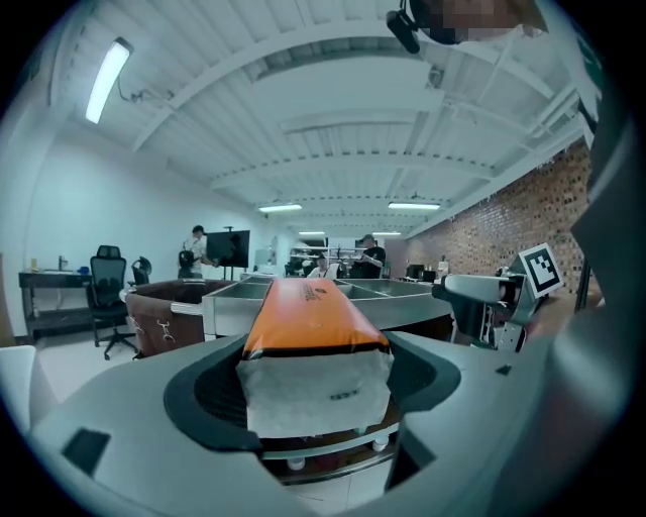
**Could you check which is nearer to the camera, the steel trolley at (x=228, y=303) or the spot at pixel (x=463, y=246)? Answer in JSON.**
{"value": "steel trolley at (x=228, y=303)"}

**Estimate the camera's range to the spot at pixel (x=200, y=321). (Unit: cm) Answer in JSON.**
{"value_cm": 28.0}

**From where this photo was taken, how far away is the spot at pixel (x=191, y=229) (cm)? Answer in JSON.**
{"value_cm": 253.7}

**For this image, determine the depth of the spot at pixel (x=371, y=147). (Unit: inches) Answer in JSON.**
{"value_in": 79.4}

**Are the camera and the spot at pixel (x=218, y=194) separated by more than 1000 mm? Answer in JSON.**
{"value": true}

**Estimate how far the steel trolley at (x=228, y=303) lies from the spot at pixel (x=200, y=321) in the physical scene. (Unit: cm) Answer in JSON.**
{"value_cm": 10.9}

